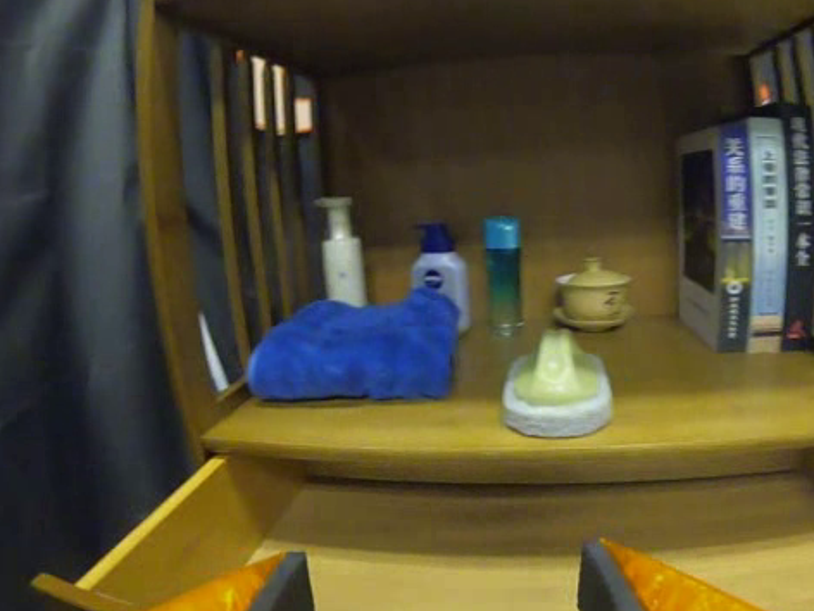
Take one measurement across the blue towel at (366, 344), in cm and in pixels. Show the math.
Physical size ≈ 16.5 cm
Edge pixels: (257, 346), (455, 343)
Size in pixels = √((455 - 257)² + (346 - 343)²) = 198 px
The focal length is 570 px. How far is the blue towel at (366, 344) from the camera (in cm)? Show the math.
Distance from the camera = focal length × physical size / size in pixels = 570 × 16.5 / 198 = 47.5 cm
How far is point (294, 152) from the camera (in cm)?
59.2
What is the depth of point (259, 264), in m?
0.518
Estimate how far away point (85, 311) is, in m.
0.963
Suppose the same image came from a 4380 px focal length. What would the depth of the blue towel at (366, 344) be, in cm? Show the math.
Distance from the camera = focal length × physical size / size in pixels = 4380 × 16.5 / 198 = 365.0 cm
